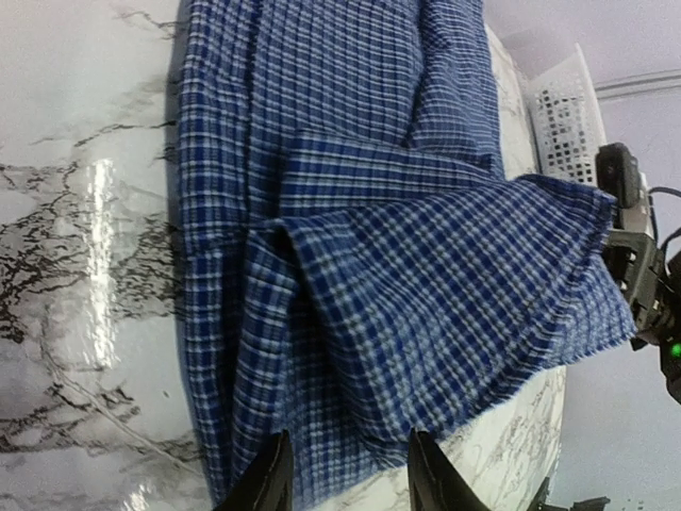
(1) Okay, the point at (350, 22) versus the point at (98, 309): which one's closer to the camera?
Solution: When the point at (350, 22) and the point at (98, 309) are compared by distance to the camera, the closer is the point at (98, 309).
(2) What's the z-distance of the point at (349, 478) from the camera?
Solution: From the lens, the point at (349, 478) is about 13.1 cm away.
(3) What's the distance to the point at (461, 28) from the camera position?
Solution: Seen from the camera, the point at (461, 28) lies at a depth of 21.8 cm.
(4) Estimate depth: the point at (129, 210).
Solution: The estimated depth of the point at (129, 210) from the camera is 9.6 cm.
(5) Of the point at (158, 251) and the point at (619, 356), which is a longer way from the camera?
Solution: Comparing how far the point at (158, 251) and the point at (619, 356) are from the camera, the farther is the point at (619, 356).
